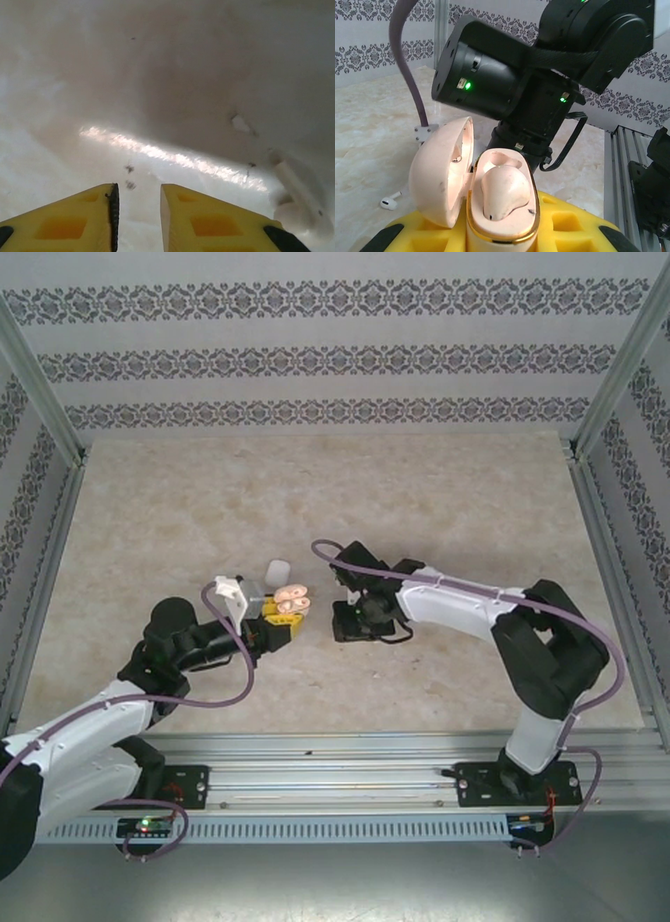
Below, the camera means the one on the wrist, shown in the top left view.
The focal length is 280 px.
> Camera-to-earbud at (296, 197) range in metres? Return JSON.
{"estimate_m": 0.105}
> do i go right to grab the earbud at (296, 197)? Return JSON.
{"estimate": true}
